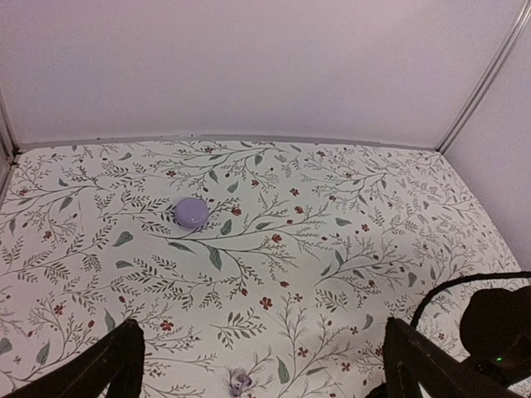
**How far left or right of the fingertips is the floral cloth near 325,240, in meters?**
0.098 meters right

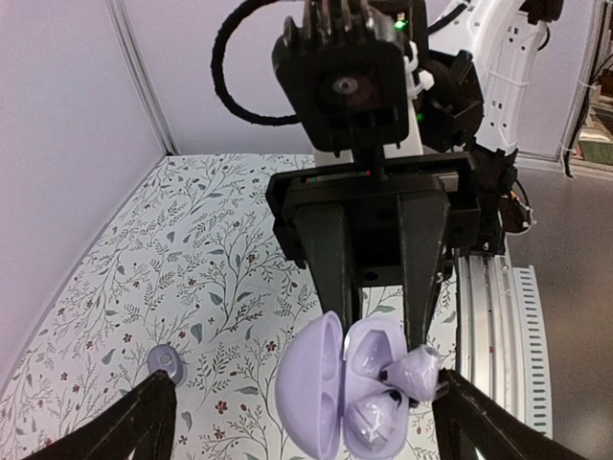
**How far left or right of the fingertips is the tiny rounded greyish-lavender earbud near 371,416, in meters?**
0.019 meters right

